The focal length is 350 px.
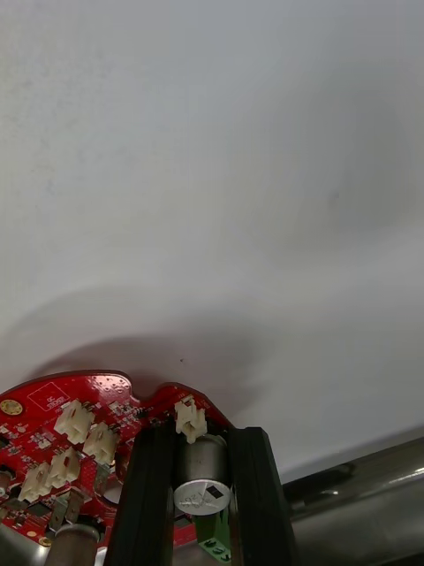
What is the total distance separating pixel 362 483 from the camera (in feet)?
0.46

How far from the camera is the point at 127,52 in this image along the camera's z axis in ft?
0.26

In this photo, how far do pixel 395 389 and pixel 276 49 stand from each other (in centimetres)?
12.2

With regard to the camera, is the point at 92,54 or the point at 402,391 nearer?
the point at 92,54

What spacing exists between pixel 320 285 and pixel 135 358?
64 mm

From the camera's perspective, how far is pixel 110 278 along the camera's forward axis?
0.331 ft

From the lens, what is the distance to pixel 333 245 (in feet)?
0.34

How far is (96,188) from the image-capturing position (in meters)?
0.09

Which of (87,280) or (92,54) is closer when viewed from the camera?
(92,54)

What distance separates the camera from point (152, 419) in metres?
0.11

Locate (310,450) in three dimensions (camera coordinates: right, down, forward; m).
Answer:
(0.044, 0.073, 0.142)

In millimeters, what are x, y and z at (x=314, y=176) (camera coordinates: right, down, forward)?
(30, -26, 93)

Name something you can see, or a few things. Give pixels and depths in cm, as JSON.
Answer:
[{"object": "round red circuit board", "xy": [79, 424], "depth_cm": 10.1}]

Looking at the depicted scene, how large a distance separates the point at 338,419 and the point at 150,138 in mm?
122

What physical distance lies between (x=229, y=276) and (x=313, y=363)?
0.154 feet

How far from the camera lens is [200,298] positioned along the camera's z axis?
10.6cm

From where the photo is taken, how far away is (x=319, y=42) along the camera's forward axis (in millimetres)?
80
